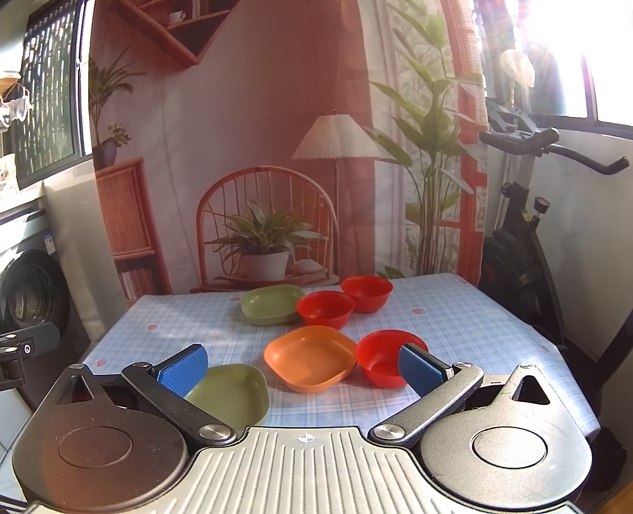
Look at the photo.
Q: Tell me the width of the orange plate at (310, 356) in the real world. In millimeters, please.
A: 140 mm.
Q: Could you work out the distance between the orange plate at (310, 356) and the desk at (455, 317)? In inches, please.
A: 13 in.
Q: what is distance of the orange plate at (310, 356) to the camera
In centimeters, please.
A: 52 cm.
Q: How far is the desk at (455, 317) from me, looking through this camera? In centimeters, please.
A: 58 cm.
